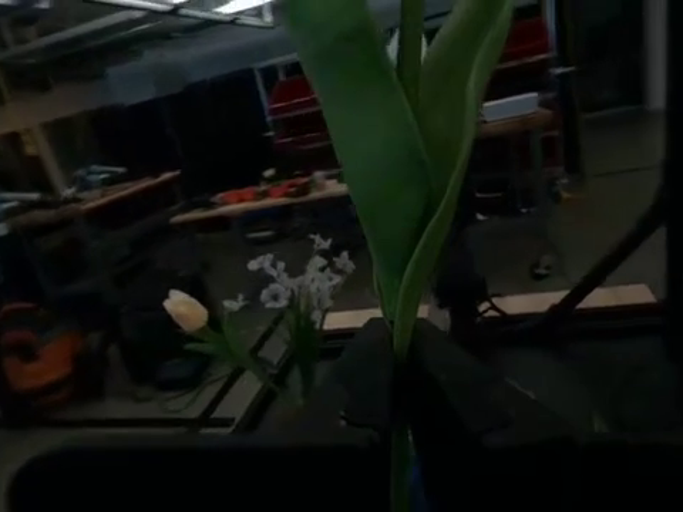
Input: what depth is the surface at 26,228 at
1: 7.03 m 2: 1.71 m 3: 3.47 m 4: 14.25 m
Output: 3
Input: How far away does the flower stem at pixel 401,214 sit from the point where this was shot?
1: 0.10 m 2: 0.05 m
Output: 1
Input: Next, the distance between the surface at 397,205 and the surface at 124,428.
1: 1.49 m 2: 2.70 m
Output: 2
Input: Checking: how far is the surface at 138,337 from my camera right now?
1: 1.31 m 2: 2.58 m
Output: 2
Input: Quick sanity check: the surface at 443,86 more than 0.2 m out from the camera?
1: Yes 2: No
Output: 2
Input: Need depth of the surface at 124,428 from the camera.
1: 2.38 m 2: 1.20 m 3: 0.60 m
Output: 1
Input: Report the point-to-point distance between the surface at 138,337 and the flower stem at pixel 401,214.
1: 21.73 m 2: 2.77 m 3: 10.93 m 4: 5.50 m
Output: 2
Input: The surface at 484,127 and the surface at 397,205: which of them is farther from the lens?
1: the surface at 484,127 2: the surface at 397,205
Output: 1
